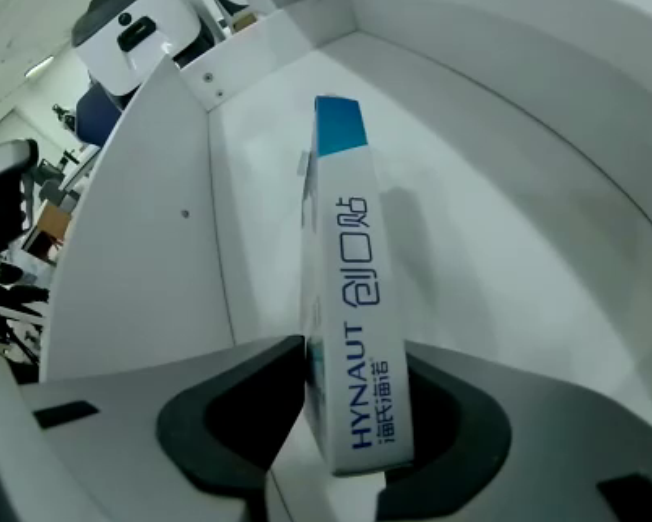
Prompt: I want to know how far the open drawer seen at <140, 226> is from the camera.
[a] 13 cm
[b] 18 cm
[c] 9 cm
Response: a

Prompt: Need depth of the small box seen at <344, 273> from the camera.
[a] 2 cm
[b] 5 cm
[c] 8 cm
[d] 3 cm
Response: c

Prompt: Depth-wise, the spot at pixel <536, 174> or the spot at pixel <414, 60>: which comes first?
[a] the spot at pixel <414, 60>
[b] the spot at pixel <536, 174>
Response: b

